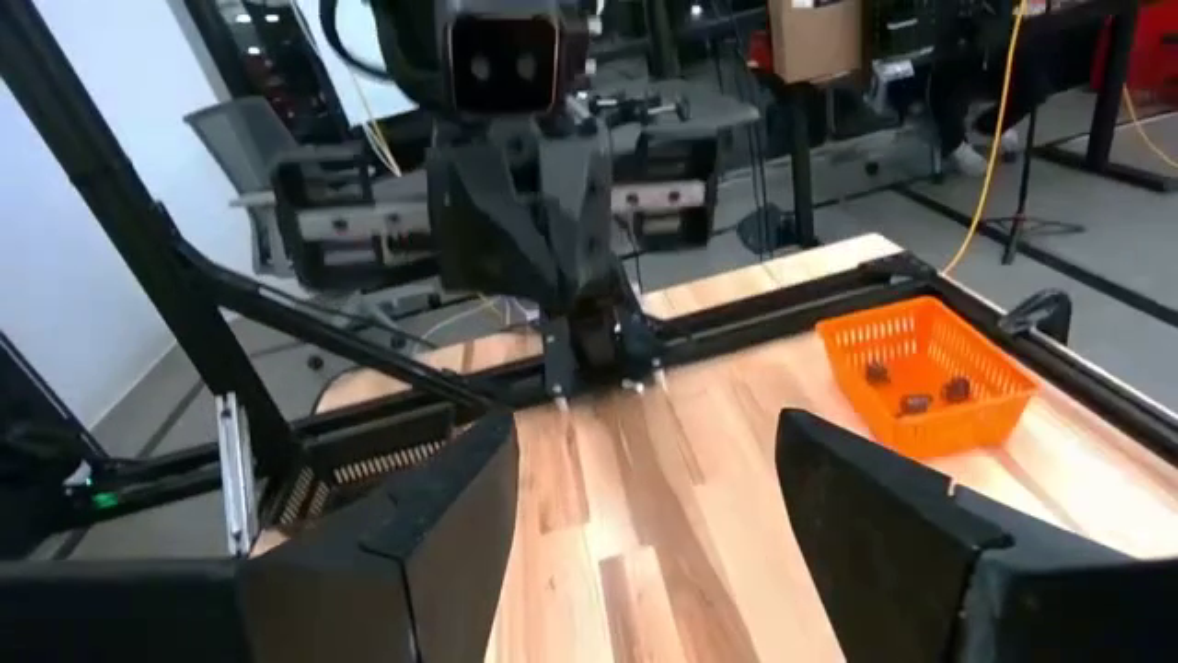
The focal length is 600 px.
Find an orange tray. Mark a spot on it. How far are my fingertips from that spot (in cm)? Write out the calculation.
Where the fingertips would meet: at (658, 432), depth ≈ 10.9 cm
Orange tray: at (910, 334), depth ≈ 56.1 cm
Forward = object depth - fingertip depth = 56.1 - 10.9 = 45.2 cm
Right of the fingertips ≈ 28.2 cm
Down from the fingertips ≈ -1.5 cm
Distance = sqrt(forward^2 + right^2 + down^2) = sqrt(45.2^2 + 28.2^2 + (-1.5)^2) = 53.3 cm
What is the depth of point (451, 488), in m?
0.072
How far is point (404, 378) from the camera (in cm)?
61.2
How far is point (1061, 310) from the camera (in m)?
0.549
